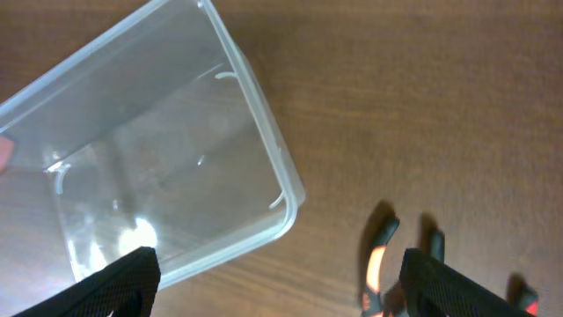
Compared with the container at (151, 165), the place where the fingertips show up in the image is lower.
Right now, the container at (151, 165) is 26 cm from the gripper tips.
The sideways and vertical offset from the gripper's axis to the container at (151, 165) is 14 cm to the left and 7 cm down.
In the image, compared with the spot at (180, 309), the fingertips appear higher.
